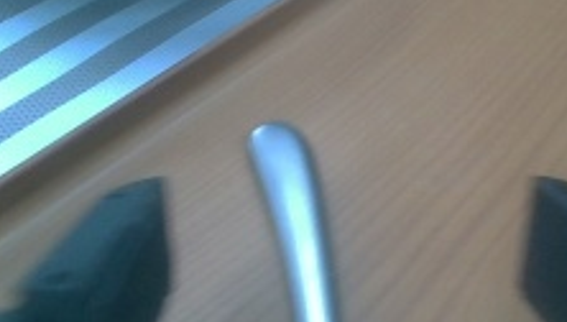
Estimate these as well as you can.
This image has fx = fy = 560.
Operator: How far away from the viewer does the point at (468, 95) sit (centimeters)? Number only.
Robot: 19.2
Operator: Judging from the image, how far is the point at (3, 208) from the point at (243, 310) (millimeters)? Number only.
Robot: 72
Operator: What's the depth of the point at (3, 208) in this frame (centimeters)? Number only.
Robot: 15.3
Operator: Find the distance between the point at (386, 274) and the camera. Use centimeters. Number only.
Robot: 15.5
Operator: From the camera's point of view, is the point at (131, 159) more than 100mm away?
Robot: Yes
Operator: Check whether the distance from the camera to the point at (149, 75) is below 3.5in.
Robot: No
